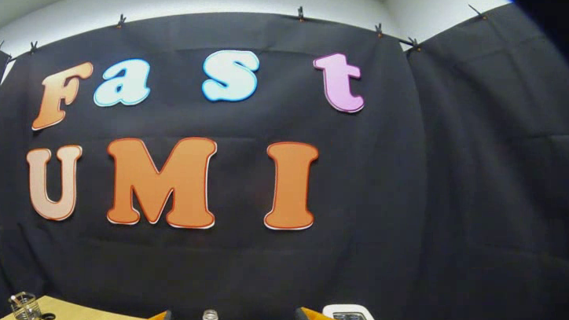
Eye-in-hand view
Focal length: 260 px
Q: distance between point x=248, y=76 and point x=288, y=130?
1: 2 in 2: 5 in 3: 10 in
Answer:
3: 10 in
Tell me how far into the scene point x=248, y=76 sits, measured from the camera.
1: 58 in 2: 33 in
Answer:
2: 33 in
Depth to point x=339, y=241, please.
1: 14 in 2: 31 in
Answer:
2: 31 in
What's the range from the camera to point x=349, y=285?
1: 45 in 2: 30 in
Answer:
2: 30 in
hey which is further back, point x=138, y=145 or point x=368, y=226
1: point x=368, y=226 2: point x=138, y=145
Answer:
1: point x=368, y=226
